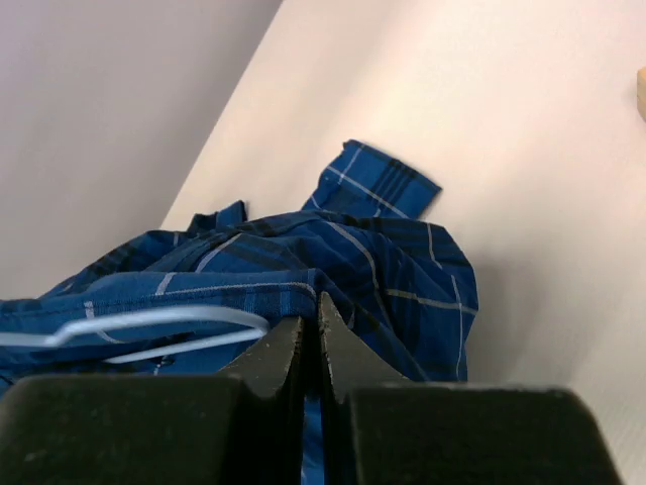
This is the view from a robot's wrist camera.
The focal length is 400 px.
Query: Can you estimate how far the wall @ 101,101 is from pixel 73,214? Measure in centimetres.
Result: About 19.9 centimetres.
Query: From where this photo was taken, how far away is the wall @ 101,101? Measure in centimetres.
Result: 63.6 centimetres, roughly.
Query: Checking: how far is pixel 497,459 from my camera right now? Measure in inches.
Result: Somewhere near 1.2 inches.
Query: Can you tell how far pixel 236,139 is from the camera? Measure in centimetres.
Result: Roughly 64.2 centimetres from the viewpoint.
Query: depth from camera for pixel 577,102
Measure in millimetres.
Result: 341 millimetres or so.
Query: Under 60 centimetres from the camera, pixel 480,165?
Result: yes
